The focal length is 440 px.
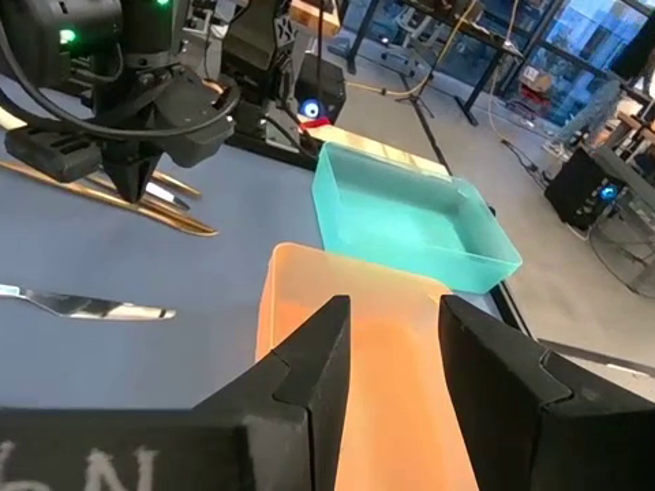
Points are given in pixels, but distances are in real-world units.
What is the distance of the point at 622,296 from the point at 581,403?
3.233 meters

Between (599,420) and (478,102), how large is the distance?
17.267 feet

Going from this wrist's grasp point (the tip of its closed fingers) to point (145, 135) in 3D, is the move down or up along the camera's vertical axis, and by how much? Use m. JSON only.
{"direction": "up", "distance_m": 0.097}

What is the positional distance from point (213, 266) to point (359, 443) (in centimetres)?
21.0

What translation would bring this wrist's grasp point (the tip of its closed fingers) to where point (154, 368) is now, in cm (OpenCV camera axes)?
(-14.5, 7.3, 22.8)

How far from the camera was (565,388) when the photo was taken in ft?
0.202

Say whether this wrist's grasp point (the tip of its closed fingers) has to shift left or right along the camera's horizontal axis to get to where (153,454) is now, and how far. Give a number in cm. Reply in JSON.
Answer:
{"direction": "left", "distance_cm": 3.2}

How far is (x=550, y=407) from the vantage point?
0.190 feet

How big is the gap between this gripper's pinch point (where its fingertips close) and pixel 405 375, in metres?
0.333

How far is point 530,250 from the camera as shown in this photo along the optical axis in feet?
8.888

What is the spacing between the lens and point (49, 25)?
0.248 m

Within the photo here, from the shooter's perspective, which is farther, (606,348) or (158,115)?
(606,348)

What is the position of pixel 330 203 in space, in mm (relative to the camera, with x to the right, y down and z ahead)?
(5, -49, 524)

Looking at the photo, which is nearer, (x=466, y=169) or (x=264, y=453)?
(x=264, y=453)

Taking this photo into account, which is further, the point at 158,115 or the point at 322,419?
the point at 158,115

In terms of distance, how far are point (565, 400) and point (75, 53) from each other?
1.046 feet

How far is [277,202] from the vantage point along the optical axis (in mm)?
560

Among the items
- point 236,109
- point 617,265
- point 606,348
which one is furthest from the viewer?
point 617,265

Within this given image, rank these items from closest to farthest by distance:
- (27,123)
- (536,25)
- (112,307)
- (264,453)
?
(264,453)
(27,123)
(112,307)
(536,25)

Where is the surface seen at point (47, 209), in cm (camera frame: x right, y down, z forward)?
(-24.9, -3.2, 41.5)

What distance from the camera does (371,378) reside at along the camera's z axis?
403mm

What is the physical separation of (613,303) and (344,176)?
8.629ft

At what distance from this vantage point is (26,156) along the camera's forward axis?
308mm

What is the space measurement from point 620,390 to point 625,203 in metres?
4.077

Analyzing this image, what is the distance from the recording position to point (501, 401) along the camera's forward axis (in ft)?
0.236

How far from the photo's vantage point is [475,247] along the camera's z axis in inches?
24.79

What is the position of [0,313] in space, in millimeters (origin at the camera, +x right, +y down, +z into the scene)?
(-227, 47, 327)
